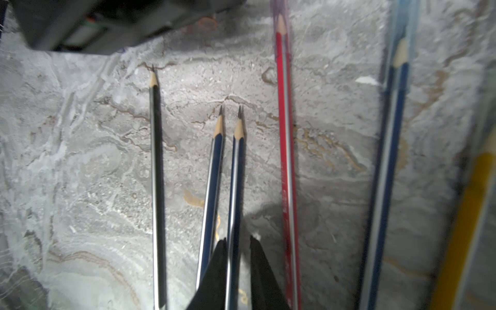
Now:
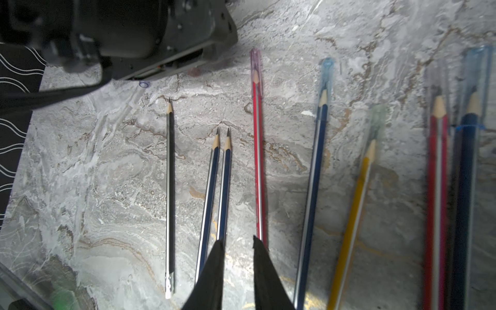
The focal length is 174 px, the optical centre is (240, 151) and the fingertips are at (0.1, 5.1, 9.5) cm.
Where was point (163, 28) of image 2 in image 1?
out of view
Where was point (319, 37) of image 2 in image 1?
out of view
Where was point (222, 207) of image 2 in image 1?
[233, 223]
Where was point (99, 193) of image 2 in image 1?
[69, 193]
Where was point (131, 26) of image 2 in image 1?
out of view
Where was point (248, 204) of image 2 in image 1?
[270, 219]
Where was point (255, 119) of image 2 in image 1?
[281, 92]
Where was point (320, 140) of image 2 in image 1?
[396, 123]
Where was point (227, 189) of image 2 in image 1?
[239, 195]
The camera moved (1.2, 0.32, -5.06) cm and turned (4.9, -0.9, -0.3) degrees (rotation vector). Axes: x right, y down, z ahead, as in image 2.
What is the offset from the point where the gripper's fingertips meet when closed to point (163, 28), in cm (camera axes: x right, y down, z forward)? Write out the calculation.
Same point in image 1: out of view, so can't triangulate
Depth by eye ≈ 11.1 cm
Right of the camera ≈ -4.9 cm
Down from the camera ≈ -7.4 cm
From the fingertips = (right, down, depth) - fingertips = (-4.9, -7.4, 11.1) - (0.1, 5.1, 9.5) = (-5.0, -12.5, 1.6) cm
Between the fingers? no
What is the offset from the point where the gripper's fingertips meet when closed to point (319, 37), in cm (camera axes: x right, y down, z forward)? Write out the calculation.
Same point in image 1: out of view, so can't triangulate
Depth by eye ≈ 14.8 cm
Right of the camera ≈ 6.8 cm
Down from the camera ≈ -9.1 cm
From the fingertips = (right, down, depth) - fingertips = (6.8, -9.1, 14.8) - (0.1, 5.1, 9.5) = (6.7, -14.2, 5.3) cm
Between the fingers? no
